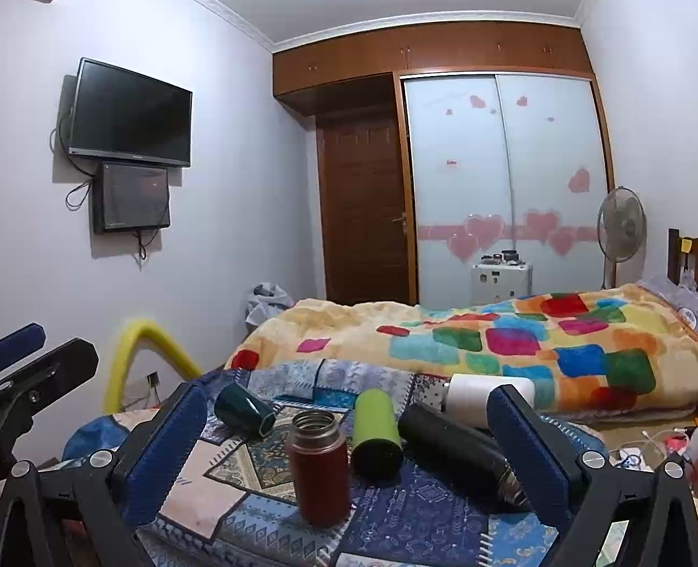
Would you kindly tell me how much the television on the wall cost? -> I'm sorry, but I can't tell its price from the photo.
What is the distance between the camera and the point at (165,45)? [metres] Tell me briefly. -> Looks like 1.29 m.
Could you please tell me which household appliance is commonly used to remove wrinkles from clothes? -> An iron.
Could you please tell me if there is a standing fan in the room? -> Yes, there is a fan on the right side of the room.
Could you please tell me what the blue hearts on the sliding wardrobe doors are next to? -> The hearts are actually pink, not blue.
